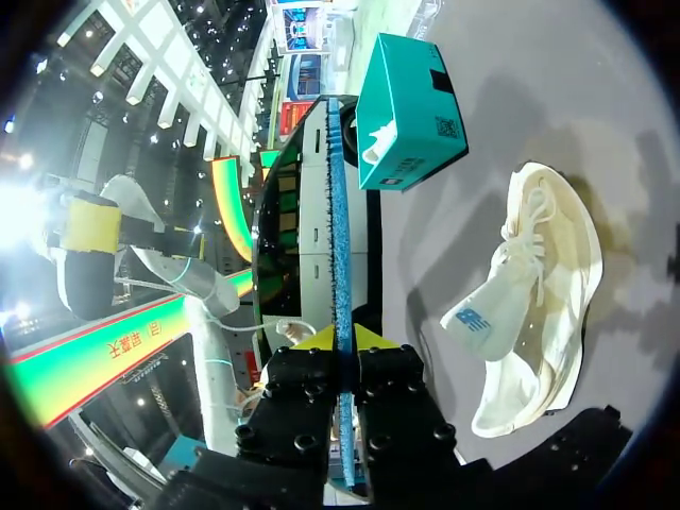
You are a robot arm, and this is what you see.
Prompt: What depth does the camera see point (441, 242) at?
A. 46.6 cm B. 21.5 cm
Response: A

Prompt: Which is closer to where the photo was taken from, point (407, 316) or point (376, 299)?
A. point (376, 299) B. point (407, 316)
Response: B

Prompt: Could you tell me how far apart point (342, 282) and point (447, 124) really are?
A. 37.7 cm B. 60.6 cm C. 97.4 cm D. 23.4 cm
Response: A

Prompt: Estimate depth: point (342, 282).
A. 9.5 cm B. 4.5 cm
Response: A

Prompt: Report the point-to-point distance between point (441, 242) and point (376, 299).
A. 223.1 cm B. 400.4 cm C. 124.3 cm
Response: A

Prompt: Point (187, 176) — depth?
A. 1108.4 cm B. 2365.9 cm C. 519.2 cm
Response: C

